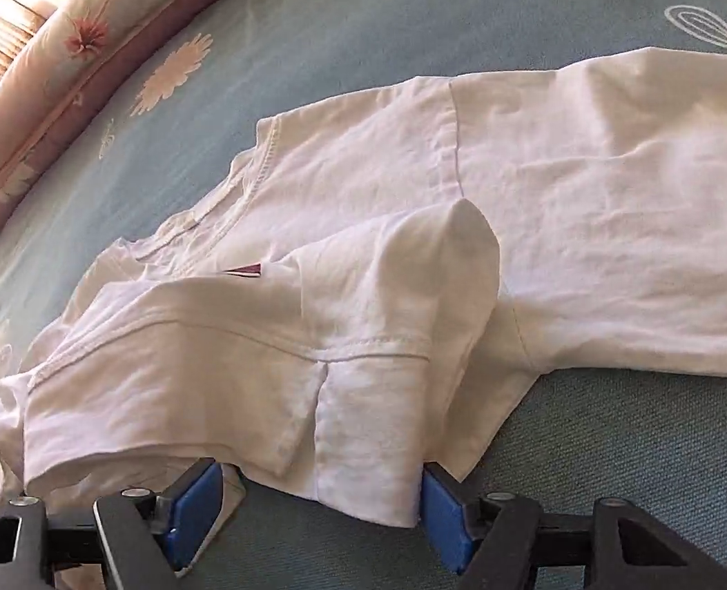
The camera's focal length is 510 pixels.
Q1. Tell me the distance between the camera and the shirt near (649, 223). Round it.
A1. 7 in

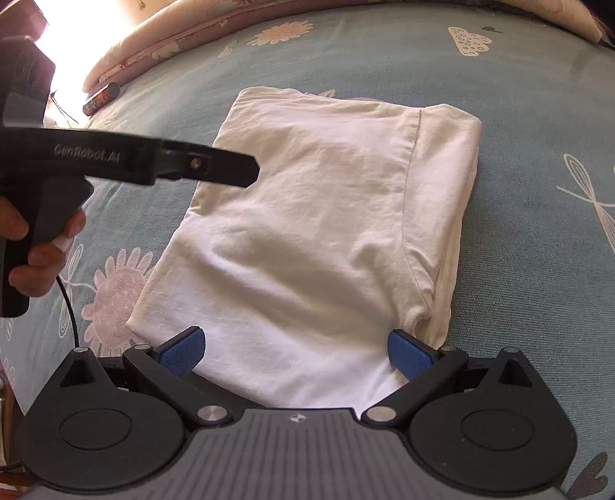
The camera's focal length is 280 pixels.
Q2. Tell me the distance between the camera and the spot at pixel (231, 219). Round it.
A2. 9 in

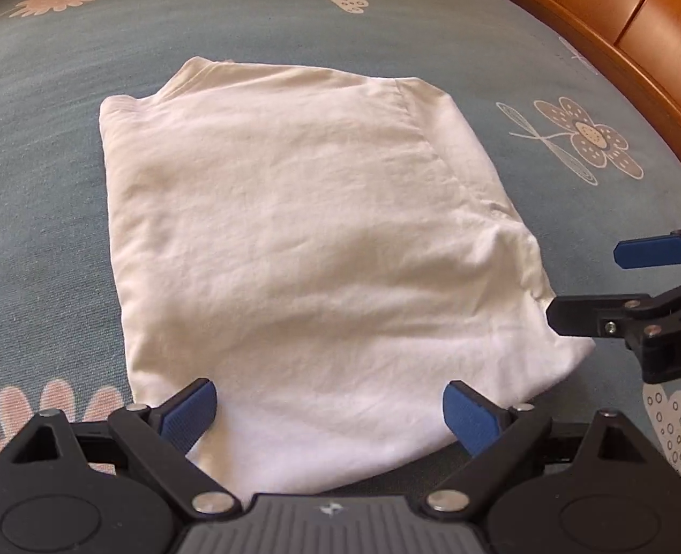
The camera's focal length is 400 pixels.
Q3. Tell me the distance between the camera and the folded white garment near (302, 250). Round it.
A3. 7 in

